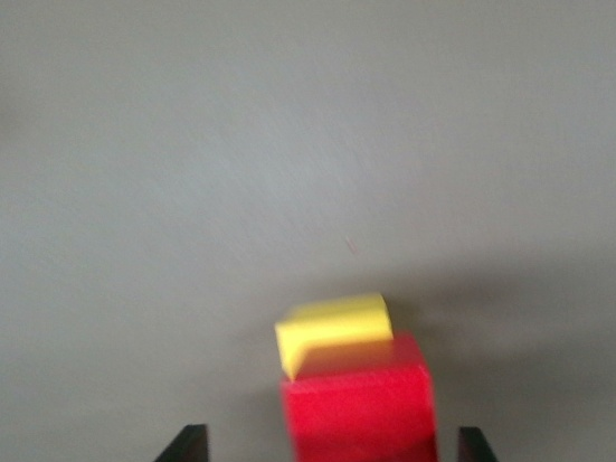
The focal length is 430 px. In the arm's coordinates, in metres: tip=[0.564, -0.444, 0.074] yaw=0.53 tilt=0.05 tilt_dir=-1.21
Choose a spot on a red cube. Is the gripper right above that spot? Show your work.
Red cube: pixel (359, 421)
Where the gripper would land: (334, 437)
Gap right in the image ≈ 0.010 m
Gap up in the image ≈ 0.008 m
Image right, in the arm's axes = (cos(yaw), sin(yaw)) = (cos(0.53), sin(0.53)) = (0.863, 0.506)
Image up, in the arm's axes = (-sin(yaw), cos(yaw)) = (-0.506, 0.863)
Move = gap right × image right + gap up × image up = 0.010 × (0.863, 0.506) + 0.008 × (-0.506, 0.863) = (0.005, 0.012) m
Goal = tip + move = (0.564, -0.444) + (0.005, 0.012) = (0.569, -0.432) m
Distance to move = √(0.005² + 0.012²) = 0.013 m
Lined up (within 0.02 m)? 0.013 < 0.02, so yes
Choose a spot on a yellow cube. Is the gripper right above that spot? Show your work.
Yellow cube: pixel (332, 327)
Where the gripper would land: (334, 437)
Gap right in the image ≈ -0.003 m
Gap up in the image ≈ 0.030 m
Image right, in the arm's axes = (cos(yaw), sin(yaw)) = (cos(0.53), sin(0.53)) = (0.863, 0.506)
Image up, in the arm's axes = (-sin(yaw), cos(yaw)) = (-0.506, 0.863)
Move = gap right × image right + gap up × image up = -0.003 × (0.863, 0.506) + 0.030 × (-0.506, 0.863) = (-0.018, 0.024) m
Goal = tip + move = (0.564, -0.444) + (-0.018, 0.024) = (0.546, -0.420) m
Distance to move = √((-0.018)² + 0.024²) = 0.030 m
Lined up (within 0.02 m)? 0.030 ≥ 0.02, so no
